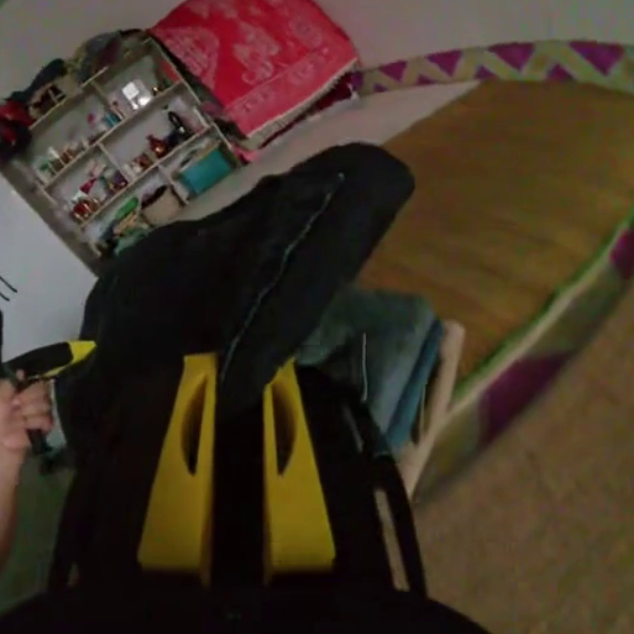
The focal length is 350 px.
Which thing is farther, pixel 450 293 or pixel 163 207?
pixel 163 207

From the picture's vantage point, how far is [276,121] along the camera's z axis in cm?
293.8

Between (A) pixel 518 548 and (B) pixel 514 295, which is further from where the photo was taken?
(B) pixel 514 295

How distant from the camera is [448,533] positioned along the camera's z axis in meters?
0.34

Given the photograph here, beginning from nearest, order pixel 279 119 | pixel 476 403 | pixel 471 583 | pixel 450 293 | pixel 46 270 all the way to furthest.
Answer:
pixel 471 583 < pixel 476 403 < pixel 450 293 < pixel 46 270 < pixel 279 119

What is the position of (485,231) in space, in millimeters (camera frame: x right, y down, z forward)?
(350, -175, 687)

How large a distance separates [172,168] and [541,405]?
12.661 ft

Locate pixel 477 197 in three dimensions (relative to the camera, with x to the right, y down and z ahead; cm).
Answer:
(39.2, -28.4, 79.1)

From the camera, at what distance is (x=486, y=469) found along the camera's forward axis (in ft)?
1.22

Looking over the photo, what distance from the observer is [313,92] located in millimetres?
2882

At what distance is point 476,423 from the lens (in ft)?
1.39

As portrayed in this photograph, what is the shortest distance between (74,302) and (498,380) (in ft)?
9.66

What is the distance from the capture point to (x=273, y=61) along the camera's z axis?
2.71 m

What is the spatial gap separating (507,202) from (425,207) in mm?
204

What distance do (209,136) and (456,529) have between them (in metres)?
3.89

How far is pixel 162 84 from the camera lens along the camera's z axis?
9.599 ft

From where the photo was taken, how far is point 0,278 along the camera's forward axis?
6.213ft

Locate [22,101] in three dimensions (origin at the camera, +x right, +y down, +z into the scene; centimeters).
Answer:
(-244.4, -205.7, 204.7)

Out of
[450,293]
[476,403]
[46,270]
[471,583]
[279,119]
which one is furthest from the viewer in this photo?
[279,119]

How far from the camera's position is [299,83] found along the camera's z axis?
282.9 cm

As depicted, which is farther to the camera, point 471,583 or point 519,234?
point 519,234

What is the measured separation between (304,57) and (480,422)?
339.9 centimetres

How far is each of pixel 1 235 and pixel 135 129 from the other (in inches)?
73.72
